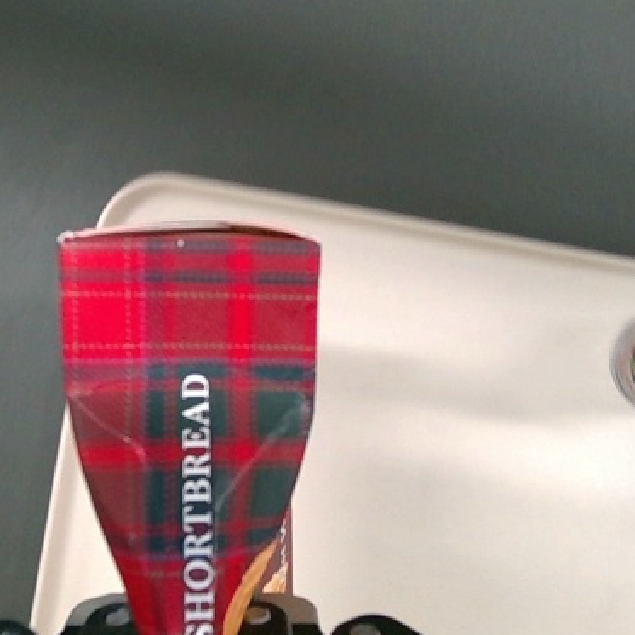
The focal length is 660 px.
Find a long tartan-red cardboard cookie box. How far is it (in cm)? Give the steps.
Pixel: (193, 441)
Edge pixels: (87, 486), (293, 486)
Apparent size = 293 − 87 = 206 px
Actual size ≈ 3.2 cm
Distance from the camera = focal length × actual size / apparent size = 660 × 3.2 / 206 = 10.3 cm
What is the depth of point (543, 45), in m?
0.347
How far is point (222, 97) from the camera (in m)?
0.340
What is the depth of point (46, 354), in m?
0.337
